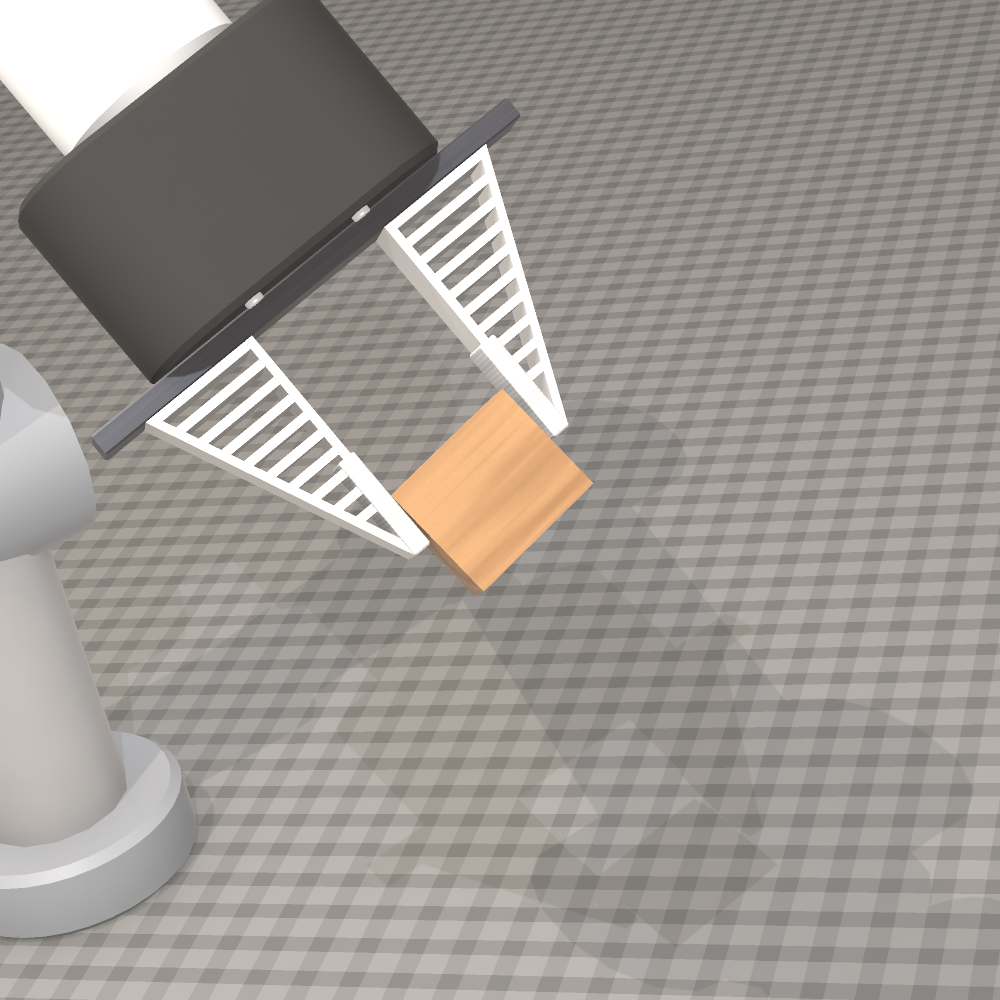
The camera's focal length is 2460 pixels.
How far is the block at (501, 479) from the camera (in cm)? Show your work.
Physical size ≈ 4.1 cm
Edges: (430, 549), (547, 435)
Apparent size = √((547 − 430)² + (549 − 435)²) = 163 px
Depth = focal length × physical size ÷ apparent size = 2460 × 4.1 ÷ 163 = 61.9 cm
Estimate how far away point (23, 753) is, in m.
1.050
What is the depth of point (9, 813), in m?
1.066
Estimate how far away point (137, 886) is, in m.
1.071
